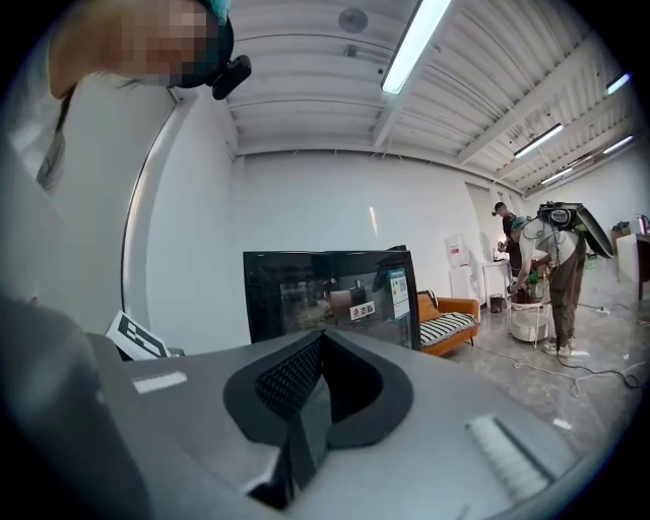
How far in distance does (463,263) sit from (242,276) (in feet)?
8.946

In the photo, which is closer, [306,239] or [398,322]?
[398,322]

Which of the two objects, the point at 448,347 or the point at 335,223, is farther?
the point at 335,223

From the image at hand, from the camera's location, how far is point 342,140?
70.16 inches

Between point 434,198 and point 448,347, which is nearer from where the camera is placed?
point 448,347

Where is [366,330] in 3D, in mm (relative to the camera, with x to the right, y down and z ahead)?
(98, 171, 321)

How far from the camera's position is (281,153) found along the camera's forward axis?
6.042 ft

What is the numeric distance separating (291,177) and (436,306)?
7.832 feet

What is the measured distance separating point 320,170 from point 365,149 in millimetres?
719

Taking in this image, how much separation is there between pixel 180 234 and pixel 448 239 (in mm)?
2896

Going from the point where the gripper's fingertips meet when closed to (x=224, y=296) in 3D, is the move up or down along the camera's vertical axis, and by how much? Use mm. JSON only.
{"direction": "down", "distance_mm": 345}

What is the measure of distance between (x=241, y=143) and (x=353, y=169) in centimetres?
154.9

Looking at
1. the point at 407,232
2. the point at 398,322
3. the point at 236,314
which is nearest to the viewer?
the point at 398,322

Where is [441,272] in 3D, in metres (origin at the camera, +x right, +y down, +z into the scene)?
(1.624, 0.236, 1.790)

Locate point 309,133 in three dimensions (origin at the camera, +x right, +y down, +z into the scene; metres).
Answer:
(-0.178, -1.619, 1.717)

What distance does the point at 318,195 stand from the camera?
1787 mm

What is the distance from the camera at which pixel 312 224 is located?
1.722 m

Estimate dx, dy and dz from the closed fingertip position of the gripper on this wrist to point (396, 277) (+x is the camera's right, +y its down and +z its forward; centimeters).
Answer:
(18.8, 0.2, 24.6)

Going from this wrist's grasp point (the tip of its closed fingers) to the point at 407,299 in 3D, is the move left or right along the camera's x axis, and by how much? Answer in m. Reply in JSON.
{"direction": "right", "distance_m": 0.219}

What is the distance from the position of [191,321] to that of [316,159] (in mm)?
2187

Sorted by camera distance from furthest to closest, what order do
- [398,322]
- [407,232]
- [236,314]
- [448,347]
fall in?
[407,232], [236,314], [448,347], [398,322]

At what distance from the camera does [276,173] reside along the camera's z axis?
1787 mm

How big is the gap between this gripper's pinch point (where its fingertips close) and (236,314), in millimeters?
1751

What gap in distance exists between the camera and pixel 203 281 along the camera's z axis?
102.5 cm

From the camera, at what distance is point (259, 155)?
1.809 m

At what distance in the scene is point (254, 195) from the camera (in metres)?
1.713

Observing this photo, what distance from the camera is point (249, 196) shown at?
1.705 meters
